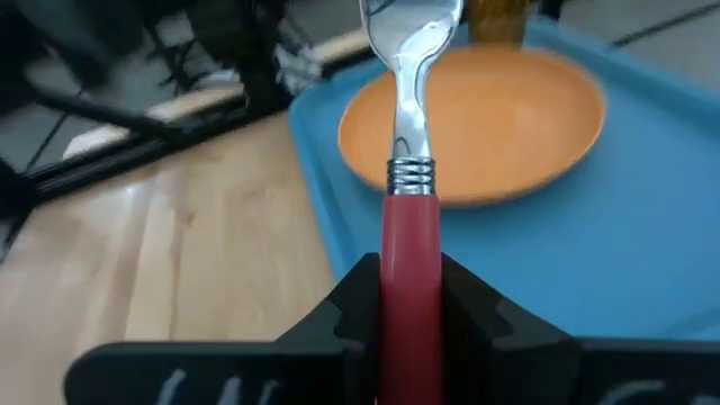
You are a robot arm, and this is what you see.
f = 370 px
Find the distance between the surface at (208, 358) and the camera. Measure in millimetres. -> About 35 mm.
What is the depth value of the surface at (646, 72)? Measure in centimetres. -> Estimated at 34 cm.
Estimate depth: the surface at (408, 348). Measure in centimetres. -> Roughly 8 cm.
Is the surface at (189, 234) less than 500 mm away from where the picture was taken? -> Yes
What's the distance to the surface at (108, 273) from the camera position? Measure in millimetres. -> 363 mm from the camera.
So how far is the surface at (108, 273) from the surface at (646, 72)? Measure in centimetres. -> Approximately 56 cm.
